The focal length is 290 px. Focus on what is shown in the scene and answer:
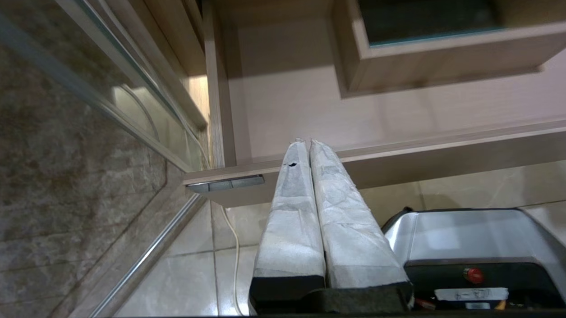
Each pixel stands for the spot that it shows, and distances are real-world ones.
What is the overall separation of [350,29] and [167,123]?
1.240ft

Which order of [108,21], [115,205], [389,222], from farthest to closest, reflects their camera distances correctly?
[115,205], [389,222], [108,21]

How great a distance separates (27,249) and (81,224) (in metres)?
0.142

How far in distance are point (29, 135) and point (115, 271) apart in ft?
1.404

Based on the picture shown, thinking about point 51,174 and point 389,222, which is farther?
point 51,174

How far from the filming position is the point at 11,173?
74.2 centimetres

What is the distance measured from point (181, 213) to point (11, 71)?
2.103 feet

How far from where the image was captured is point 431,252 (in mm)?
512

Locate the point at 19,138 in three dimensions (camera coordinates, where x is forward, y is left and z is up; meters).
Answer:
(0.751, 0.687, 0.052)

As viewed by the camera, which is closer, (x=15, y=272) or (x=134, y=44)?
(x=134, y=44)

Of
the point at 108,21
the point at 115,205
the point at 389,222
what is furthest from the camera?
the point at 115,205

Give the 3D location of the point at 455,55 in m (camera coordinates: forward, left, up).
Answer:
(0.512, -0.300, 0.181)

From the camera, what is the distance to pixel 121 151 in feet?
2.479

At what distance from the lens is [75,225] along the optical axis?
715 millimetres

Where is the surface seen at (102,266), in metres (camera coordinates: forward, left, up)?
(0.691, 0.436, -0.260)

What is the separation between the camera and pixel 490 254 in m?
0.514

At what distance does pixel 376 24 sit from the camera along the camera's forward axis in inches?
25.66

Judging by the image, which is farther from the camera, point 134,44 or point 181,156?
point 181,156

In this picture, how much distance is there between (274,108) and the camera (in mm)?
576

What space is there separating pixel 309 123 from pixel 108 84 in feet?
1.111

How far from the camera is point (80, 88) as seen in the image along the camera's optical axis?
0.981 ft

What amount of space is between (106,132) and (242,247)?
18.55 inches

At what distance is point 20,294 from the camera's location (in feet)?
2.203
